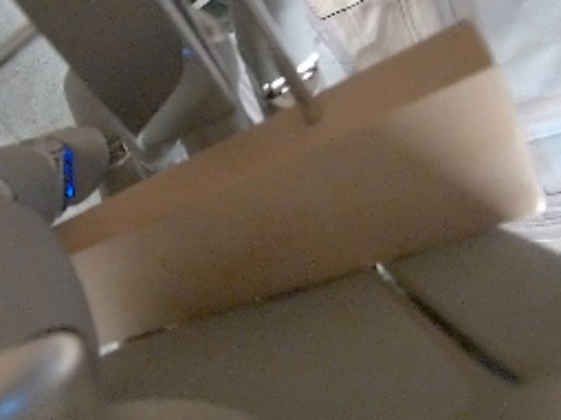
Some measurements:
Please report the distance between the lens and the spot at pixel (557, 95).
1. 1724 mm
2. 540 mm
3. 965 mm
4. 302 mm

2

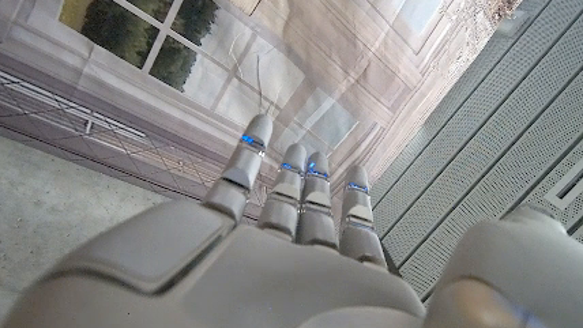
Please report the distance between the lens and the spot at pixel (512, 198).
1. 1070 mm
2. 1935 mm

1

